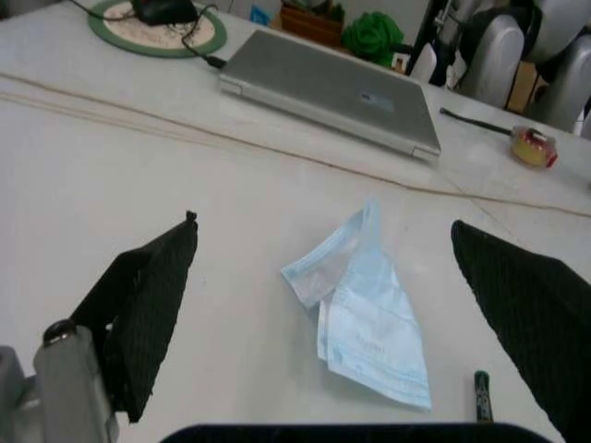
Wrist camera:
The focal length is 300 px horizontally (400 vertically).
<question>Work out how far pixel [40, 233] is from the camera's viewpoint. Round it.</question>
<answer>Pixel [40, 233] appears at a camera distance of 22 centimeters.</answer>
<question>Camera distance of the small dark marker at [480, 380]? Round it.</question>
<answer>The small dark marker at [480, 380] lies at roughly 21 centimeters from the camera.</answer>
<question>Which is nearest the camera out of pixel [475, 405] and pixel [278, 211]?</question>
<answer>Of the two, pixel [475, 405] and pixel [278, 211], the one nearest the camera is pixel [475, 405].</answer>
<question>What is the true 3D distance from pixel [475, 405] to pixel [53, 142]? Round it.</question>
<answer>The 3D distance between pixel [475, 405] and pixel [53, 142] comes to 39 centimeters.</answer>
<question>Is pixel [372, 133] out past 80 centimeters from the camera?</question>
<answer>No</answer>
<question>How far from the camera would you say pixel [53, 142] is? Round it.</question>
<answer>Measured from the camera, pixel [53, 142] is 27 centimeters away.</answer>
<question>Pixel [372, 133] is how far from the small dark marker at [480, 380]? Round it.</question>
<answer>The direct distance between the small dark marker at [480, 380] and pixel [372, 133] works out to 24 centimeters.</answer>
